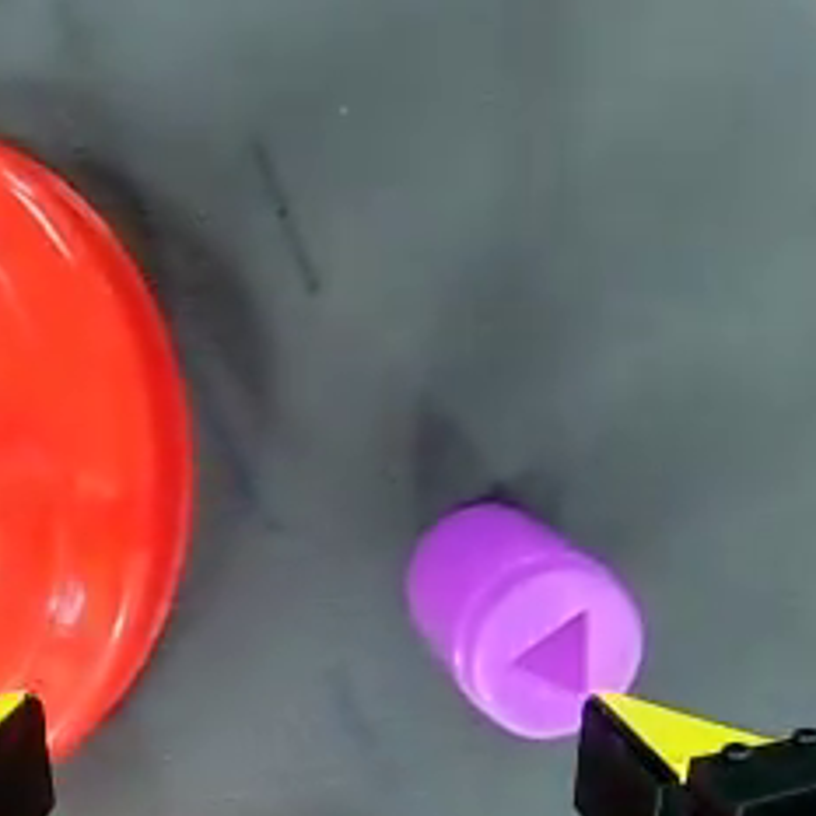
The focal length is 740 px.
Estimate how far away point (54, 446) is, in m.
0.136
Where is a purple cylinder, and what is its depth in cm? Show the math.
Pixel: (534, 625)
Edge pixels: (459, 680), (585, 554)
Size in pixels = √((585 − 459)² + (680 − 554)²) = 178 px
Physical size ≈ 2.9 cm
Distance from the camera = focal length × physical size / size in pixels = 740 × 2.9 / 178 = 12.1 cm
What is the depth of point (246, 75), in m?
0.156
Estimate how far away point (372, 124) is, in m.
0.157
